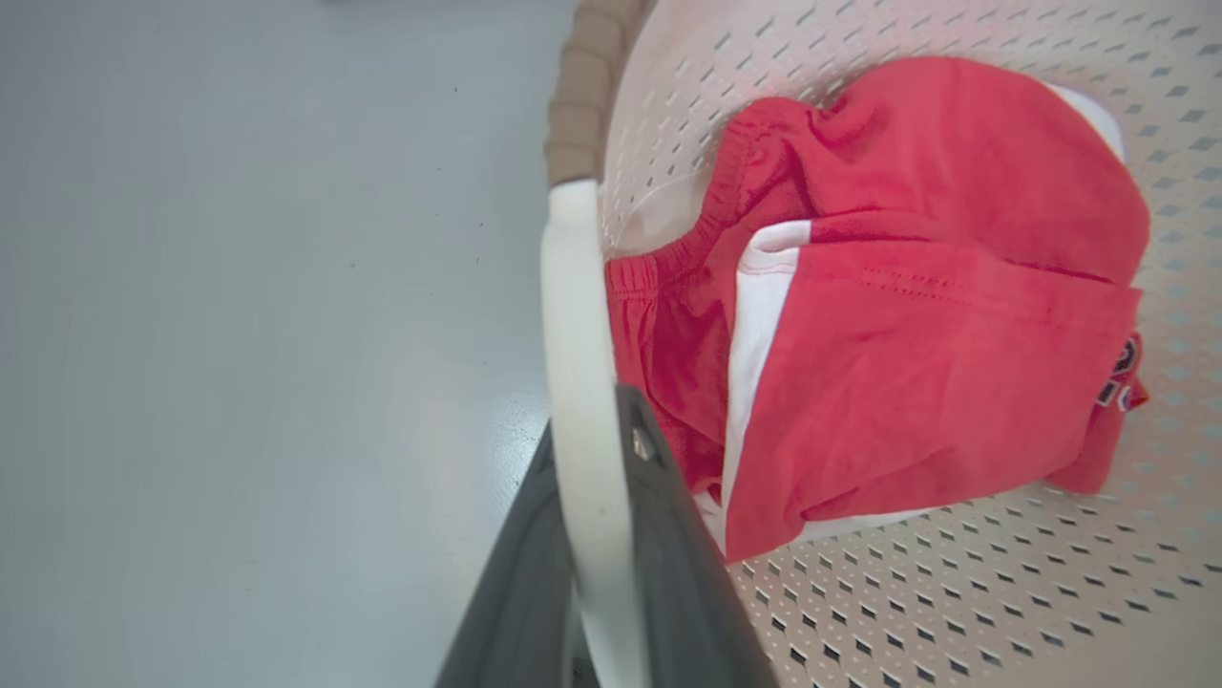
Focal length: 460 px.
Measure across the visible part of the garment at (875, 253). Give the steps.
Real span ≈ 15.4 cm
Edges: (844, 92), (924, 507)
Span in pixels = √((924 − 844)² + (507 − 92)²) = 423 px
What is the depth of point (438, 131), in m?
0.394
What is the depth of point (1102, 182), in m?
0.158
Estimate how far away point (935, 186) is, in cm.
15.4
